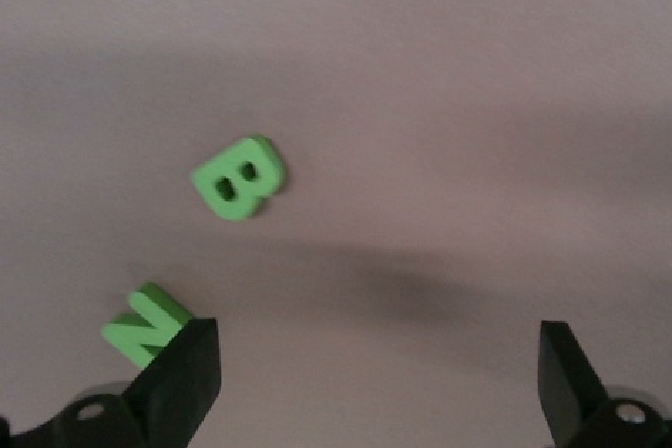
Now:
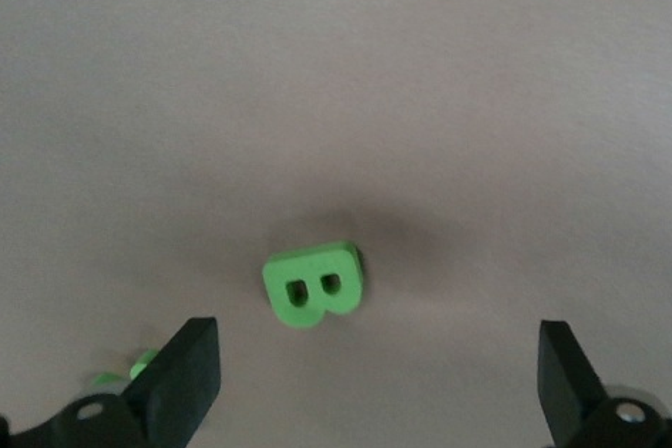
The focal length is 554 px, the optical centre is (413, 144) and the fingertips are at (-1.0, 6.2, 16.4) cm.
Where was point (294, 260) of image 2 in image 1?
[213, 162]
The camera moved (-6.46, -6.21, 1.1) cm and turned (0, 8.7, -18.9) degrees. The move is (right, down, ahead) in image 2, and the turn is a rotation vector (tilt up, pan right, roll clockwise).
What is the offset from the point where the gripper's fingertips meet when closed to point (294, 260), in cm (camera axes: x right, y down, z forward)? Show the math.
Match in image 1: (213, 162)
Lens distortion: small
With the camera's turn undone = (213, 162) rotated by (0, -8.7, 18.9) degrees = (119, 78)
Shift in y = 78 - 260 = -182 px
Pixels from centre = 78 - 144 = -66 px
Depth = (focal length × move down - pixels from centre × move ahead) / shift = (554 × (-6.21) - (-66) × 1.1) / (-182) = (-3440.34 - (-72.6)) / (-182) = -3367.74 / (-182) = 18.5 cm
Right of the camera = (x - centre x) × depth / focal length = (294 - 413) × 18.5 / 554 = -4.0 cm
Down from the camera = (y - centre y) × depth / focal length = (260 - 144) × 18.5 / 554 = 3.9 cm
Offset = (right, down, depth) - fingertips = (-4.0, 3.9, 18.5) - (-1.0, 6.2, 16.4) = (-3.0, -2.3, 2.1) cm
Between the fingers? no
